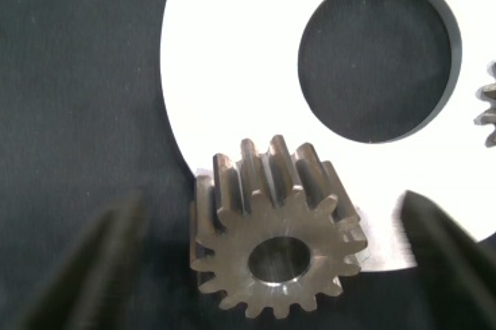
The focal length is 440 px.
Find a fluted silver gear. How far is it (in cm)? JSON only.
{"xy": [278, 233], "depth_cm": 10.5}
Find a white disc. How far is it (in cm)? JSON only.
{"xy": [236, 20], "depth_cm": 13.5}
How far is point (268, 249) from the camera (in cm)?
11.1
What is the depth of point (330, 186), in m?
0.108
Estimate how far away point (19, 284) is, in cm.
16.7
